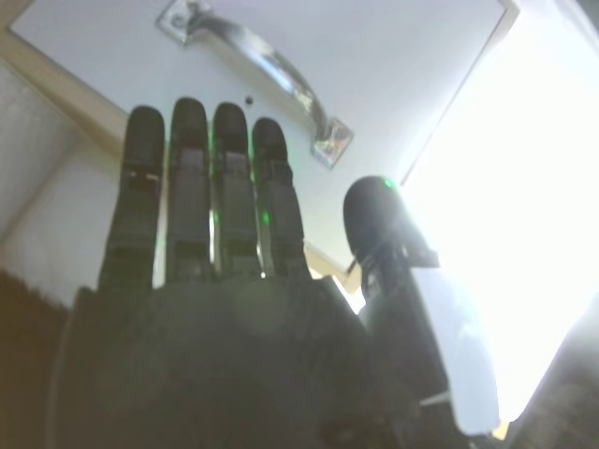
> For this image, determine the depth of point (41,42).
About 16.1 cm
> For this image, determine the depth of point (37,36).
About 16.0 cm
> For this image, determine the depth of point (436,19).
About 23.7 cm
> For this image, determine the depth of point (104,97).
About 17.2 cm
